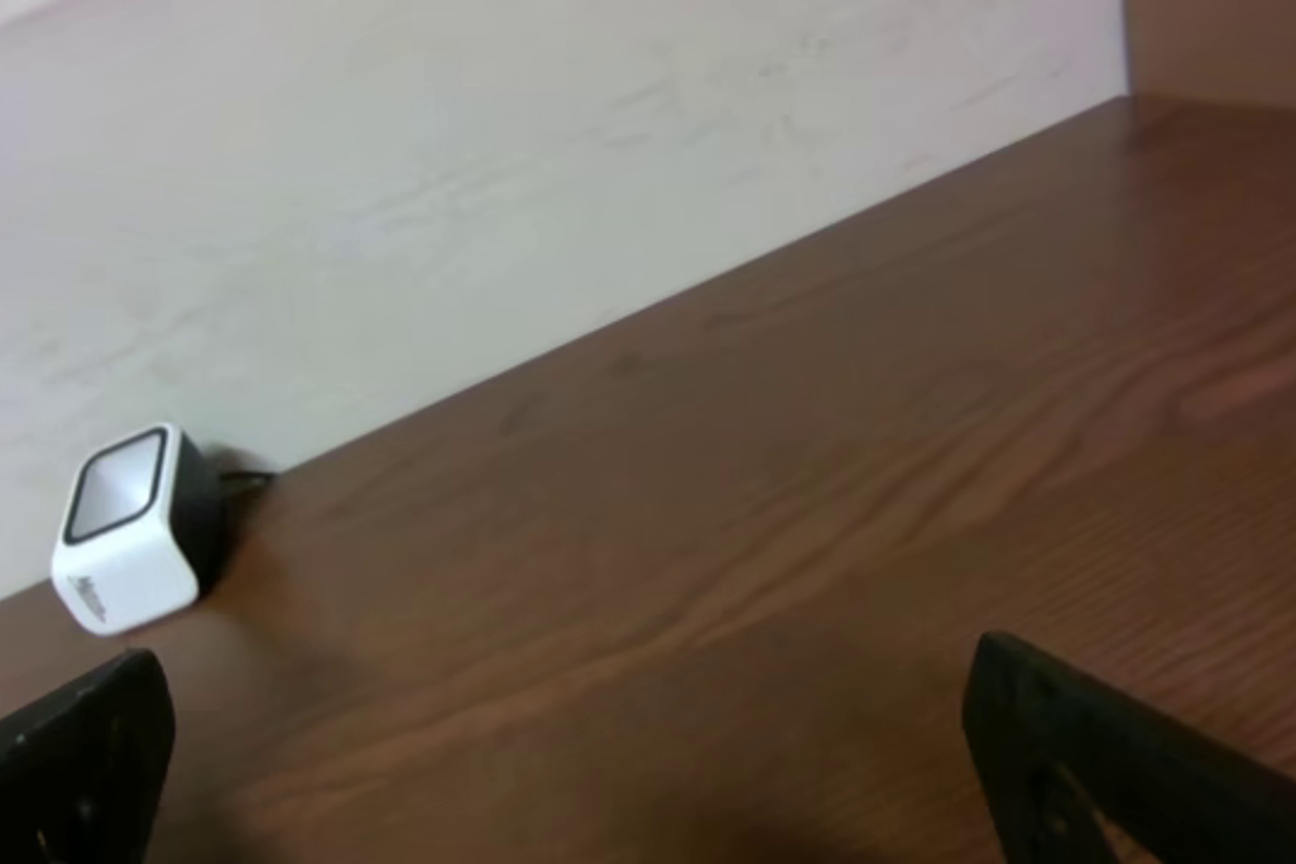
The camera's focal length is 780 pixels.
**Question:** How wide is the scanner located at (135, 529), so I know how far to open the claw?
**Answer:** 12.1 centimetres

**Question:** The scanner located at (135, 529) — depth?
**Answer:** 47.5 centimetres

